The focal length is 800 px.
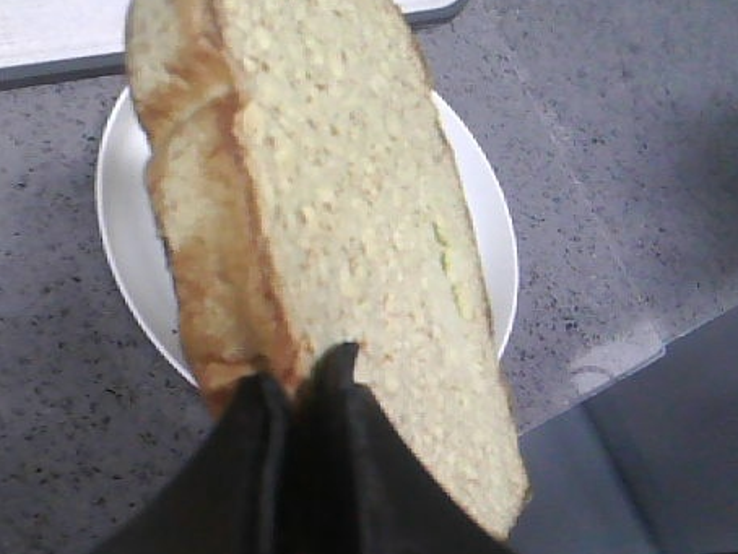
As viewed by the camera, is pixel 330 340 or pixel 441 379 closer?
pixel 330 340

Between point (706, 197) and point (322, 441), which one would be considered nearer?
point (322, 441)

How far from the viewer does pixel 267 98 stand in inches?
5.03

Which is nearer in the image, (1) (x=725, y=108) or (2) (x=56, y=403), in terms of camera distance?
(2) (x=56, y=403)

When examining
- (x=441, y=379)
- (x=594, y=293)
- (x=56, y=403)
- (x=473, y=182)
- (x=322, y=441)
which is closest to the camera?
(x=322, y=441)

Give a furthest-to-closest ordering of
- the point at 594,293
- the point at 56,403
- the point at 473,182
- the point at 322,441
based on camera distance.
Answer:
the point at 594,293, the point at 473,182, the point at 56,403, the point at 322,441

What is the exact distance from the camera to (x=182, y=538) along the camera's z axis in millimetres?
76

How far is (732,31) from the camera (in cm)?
54.7

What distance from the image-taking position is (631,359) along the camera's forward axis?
1.306 ft

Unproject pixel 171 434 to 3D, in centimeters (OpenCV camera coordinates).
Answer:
(-7.0, 5.6, 27.9)

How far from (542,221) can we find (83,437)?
0.242 metres

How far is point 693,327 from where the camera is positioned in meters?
0.426

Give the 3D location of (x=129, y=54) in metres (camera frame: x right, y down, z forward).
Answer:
(-0.039, -0.036, 0.127)

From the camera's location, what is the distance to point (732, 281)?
17.88 inches

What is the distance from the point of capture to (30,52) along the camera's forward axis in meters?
0.297

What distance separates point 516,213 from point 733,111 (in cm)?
20.7

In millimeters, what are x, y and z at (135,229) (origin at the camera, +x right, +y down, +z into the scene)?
(-87, -18, 292)

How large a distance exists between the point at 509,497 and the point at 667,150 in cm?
34.1

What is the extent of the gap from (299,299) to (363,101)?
0.051 meters

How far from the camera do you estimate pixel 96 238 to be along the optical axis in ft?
0.954

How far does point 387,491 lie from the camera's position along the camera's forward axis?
8.8 centimetres

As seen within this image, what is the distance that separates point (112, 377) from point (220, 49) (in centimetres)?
18.3

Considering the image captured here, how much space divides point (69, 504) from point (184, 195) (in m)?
0.173
